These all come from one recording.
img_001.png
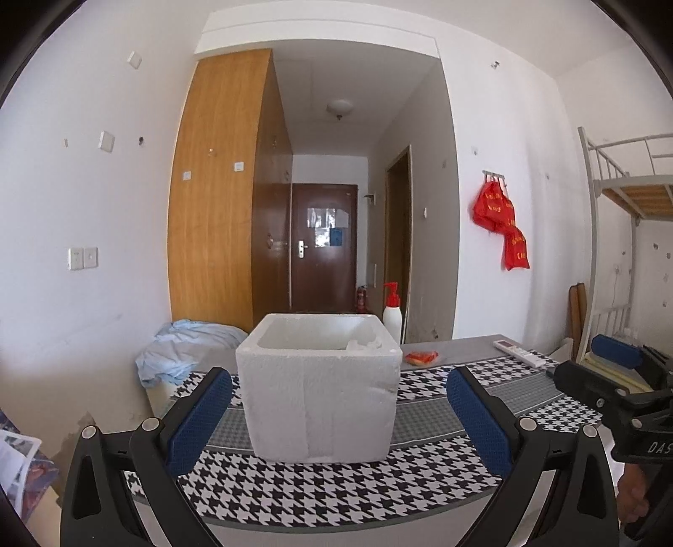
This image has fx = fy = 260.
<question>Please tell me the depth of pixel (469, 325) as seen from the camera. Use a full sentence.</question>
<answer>By my estimate, pixel (469, 325) is 1.57 meters from the camera.</answer>
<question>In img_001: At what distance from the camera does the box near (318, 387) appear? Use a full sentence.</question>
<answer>The camera is separated from the box near (318, 387) by 0.26 meters.</answer>
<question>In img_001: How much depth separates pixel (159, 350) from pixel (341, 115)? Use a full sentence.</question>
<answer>The extra depth of pixel (341, 115) over pixel (159, 350) is 1.33 meters.</answer>
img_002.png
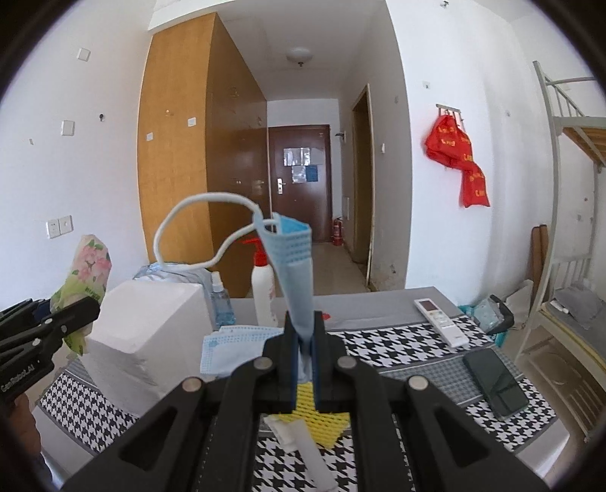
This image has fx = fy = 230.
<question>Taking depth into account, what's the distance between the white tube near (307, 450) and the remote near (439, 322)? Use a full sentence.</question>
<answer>The 3D distance between the white tube near (307, 450) and the remote near (439, 322) comes to 0.37 meters.</answer>
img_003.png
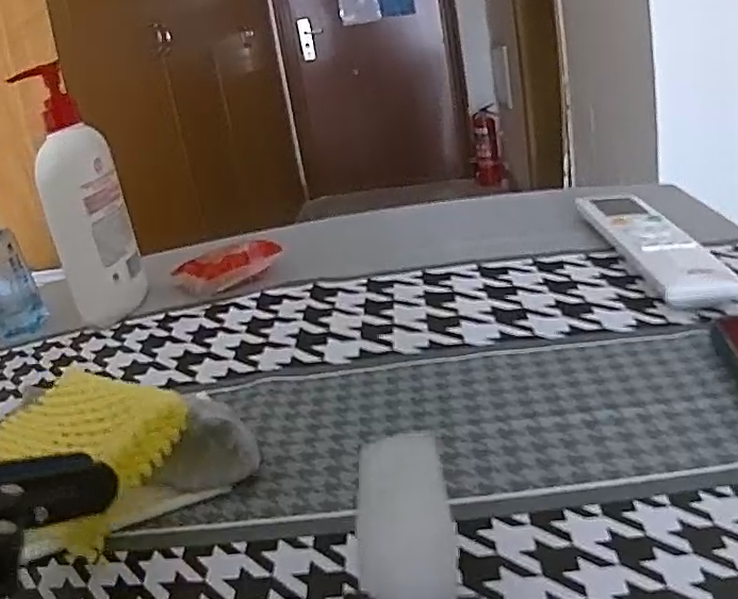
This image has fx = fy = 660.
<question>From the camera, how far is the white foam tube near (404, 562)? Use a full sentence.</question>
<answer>Seen from the camera, the white foam tube near (404, 562) lies at a depth of 0.13 meters.</answer>
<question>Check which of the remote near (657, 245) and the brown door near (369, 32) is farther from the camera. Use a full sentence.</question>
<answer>For the remote near (657, 245) versus the brown door near (369, 32), the deeper object is the brown door.</answer>
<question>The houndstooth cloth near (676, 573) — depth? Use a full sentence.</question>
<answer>Along the camera's viewing axis, the houndstooth cloth near (676, 573) is 0.17 meters out.</answer>
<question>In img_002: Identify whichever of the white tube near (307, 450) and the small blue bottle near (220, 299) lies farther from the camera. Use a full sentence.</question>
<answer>Ranking the white tube near (307, 450) and the small blue bottle near (220, 299) by depth, the farther comes out as the small blue bottle.</answer>
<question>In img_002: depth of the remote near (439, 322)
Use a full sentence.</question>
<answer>The remote near (439, 322) sits 0.42 meters from the camera.</answer>
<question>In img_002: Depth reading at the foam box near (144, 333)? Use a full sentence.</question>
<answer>By my estimate, the foam box near (144, 333) is 0.20 meters from the camera.</answer>
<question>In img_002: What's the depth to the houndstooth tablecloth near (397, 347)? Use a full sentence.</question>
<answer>The houndstooth tablecloth near (397, 347) is at a depth of 0.40 meters.</answer>
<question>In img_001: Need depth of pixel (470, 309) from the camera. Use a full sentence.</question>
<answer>The camera's distance to pixel (470, 309) comes out to 1.55 meters.</answer>
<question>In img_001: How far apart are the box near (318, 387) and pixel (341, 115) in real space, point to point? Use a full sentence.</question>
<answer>The distance from the box near (318, 387) to pixel (341, 115) is 3.03 meters.</answer>
